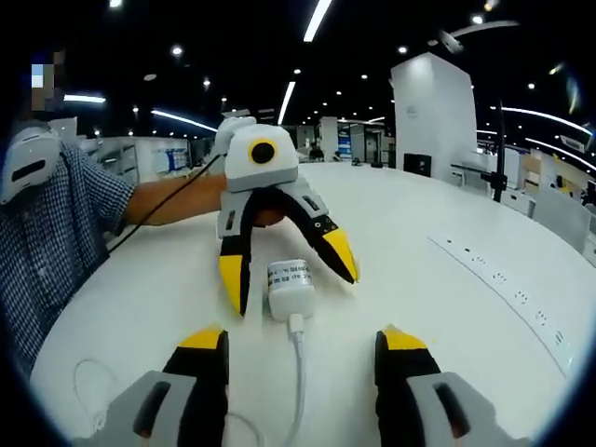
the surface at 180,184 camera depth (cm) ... 30.1
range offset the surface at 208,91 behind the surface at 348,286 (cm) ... 324.0
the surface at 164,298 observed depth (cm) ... 17.5
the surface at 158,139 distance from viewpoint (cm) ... 468.6
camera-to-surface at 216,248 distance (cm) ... 28.4
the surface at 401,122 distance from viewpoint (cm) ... 244.7
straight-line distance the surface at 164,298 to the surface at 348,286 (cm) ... 20.6
